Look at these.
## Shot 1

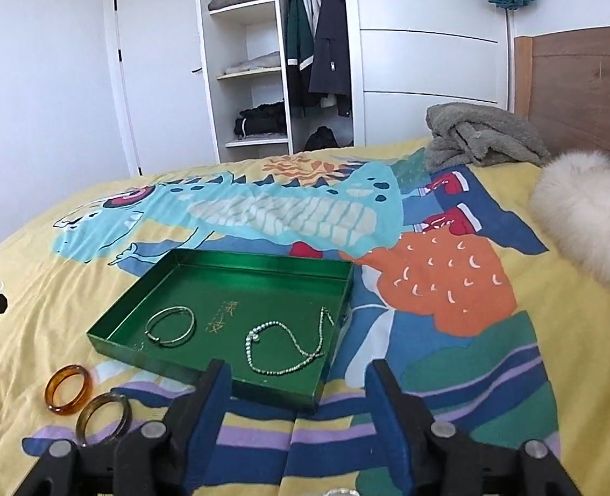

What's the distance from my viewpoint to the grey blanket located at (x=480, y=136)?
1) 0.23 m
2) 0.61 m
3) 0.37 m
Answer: 2) 0.61 m
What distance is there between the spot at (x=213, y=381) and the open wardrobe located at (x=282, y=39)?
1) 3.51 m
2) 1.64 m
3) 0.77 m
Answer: 2) 1.64 m
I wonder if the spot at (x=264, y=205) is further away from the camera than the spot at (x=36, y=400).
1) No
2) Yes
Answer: 2) Yes
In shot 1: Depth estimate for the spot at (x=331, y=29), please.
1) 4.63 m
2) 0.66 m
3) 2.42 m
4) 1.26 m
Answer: 4) 1.26 m
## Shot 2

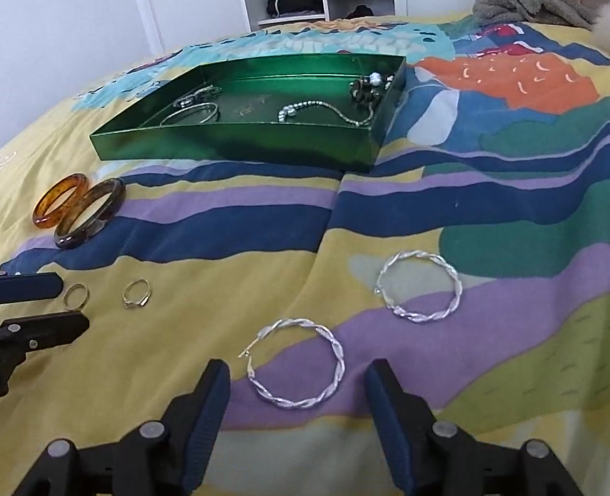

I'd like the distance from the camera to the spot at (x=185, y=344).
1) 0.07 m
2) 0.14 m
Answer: 2) 0.14 m
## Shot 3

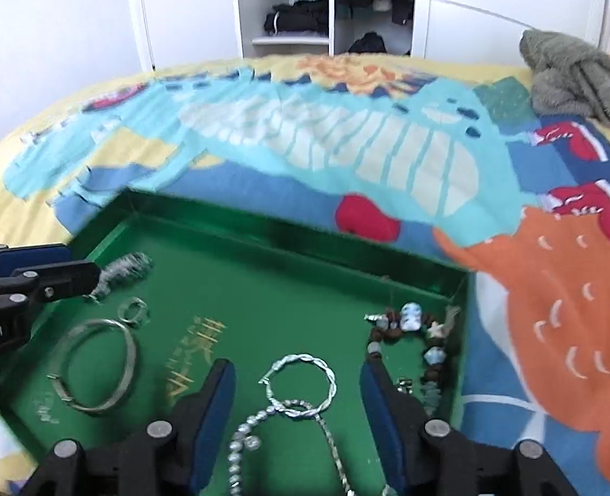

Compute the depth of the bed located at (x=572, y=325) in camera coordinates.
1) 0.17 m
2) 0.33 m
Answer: 1) 0.17 m
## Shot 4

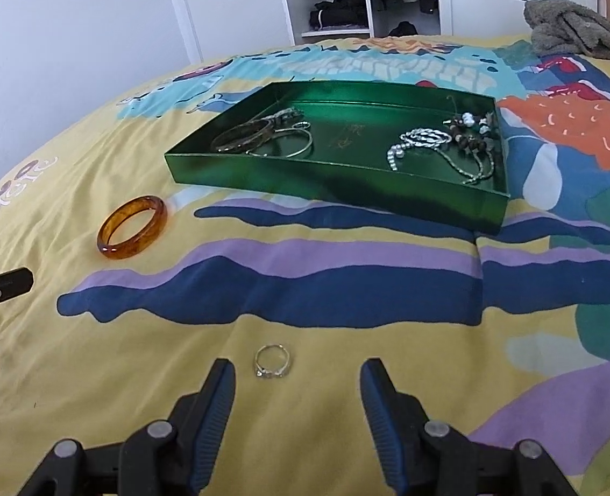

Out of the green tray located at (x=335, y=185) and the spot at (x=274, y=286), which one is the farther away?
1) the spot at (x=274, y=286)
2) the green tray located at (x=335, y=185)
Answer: 2) the green tray located at (x=335, y=185)
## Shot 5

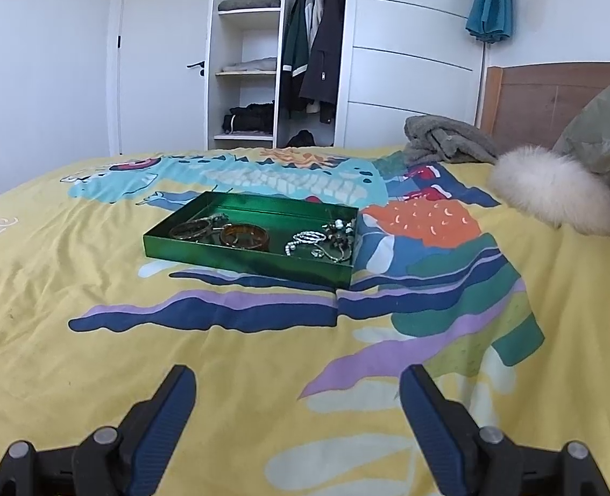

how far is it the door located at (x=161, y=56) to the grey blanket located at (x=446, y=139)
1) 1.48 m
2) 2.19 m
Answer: 2) 2.19 m
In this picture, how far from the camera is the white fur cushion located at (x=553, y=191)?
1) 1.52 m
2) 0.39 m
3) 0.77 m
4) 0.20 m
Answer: 2) 0.39 m
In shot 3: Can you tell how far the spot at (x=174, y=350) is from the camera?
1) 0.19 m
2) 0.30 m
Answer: 1) 0.19 m
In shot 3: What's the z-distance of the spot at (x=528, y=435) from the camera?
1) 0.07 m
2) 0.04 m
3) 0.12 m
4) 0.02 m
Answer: 3) 0.12 m
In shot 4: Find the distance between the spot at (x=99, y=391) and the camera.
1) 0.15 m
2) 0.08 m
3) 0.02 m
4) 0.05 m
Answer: 1) 0.15 m
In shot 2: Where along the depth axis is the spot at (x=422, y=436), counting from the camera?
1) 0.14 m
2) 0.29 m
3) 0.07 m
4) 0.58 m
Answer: 3) 0.07 m
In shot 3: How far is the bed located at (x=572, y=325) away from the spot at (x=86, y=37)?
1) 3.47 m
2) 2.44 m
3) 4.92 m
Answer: 2) 2.44 m
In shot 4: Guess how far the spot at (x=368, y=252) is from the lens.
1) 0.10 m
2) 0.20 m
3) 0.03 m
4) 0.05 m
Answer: 2) 0.20 m
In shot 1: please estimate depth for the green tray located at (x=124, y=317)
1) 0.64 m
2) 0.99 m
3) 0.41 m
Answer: 3) 0.41 m
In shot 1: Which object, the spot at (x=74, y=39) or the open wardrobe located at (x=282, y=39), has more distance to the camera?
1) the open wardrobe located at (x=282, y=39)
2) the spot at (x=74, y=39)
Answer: 2) the spot at (x=74, y=39)
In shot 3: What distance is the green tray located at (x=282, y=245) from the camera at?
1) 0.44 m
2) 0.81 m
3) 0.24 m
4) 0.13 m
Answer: 3) 0.24 m
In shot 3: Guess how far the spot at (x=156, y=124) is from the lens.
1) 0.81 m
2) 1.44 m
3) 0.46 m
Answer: 3) 0.46 m
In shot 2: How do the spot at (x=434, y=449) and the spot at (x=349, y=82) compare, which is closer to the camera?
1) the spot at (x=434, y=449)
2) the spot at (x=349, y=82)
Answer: 1) the spot at (x=434, y=449)
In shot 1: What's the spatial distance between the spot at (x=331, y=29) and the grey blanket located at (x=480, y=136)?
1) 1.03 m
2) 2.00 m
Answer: 1) 1.03 m
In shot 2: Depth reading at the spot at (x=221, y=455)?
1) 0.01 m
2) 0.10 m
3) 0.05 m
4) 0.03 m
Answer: 2) 0.10 m
